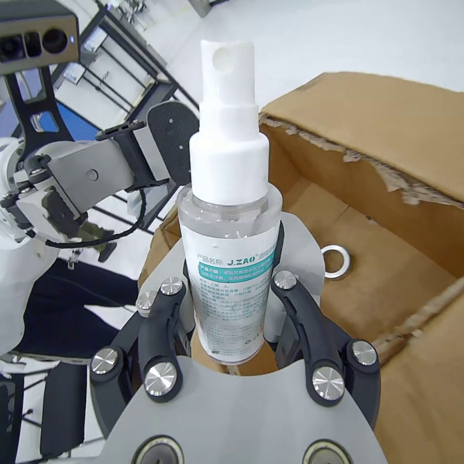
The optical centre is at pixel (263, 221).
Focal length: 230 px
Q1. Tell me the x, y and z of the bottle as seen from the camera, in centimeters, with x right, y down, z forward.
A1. (-0.8, -0.5, 7.4)

